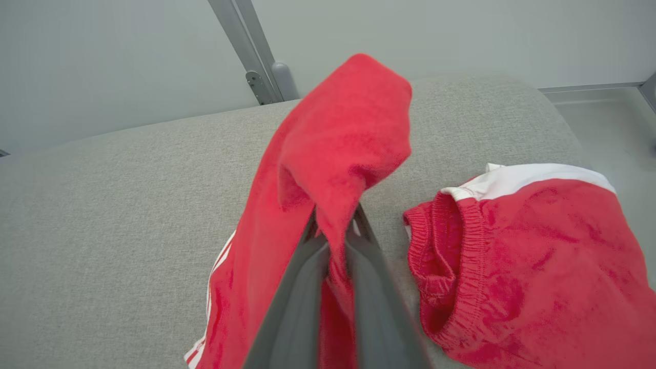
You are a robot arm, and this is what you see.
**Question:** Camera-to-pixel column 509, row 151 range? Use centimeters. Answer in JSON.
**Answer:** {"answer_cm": 27.3}

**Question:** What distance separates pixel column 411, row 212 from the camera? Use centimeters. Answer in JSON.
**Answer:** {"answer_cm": 22.8}

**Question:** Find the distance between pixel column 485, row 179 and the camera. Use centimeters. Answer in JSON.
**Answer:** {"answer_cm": 22.0}

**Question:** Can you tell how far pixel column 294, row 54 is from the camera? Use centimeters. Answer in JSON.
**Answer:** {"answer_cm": 56.8}

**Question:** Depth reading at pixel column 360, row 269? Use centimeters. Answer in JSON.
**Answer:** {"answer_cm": 7.1}

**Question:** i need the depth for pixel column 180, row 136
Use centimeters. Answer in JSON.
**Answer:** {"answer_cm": 35.8}

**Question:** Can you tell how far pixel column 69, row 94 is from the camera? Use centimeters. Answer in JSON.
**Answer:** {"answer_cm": 62.3}

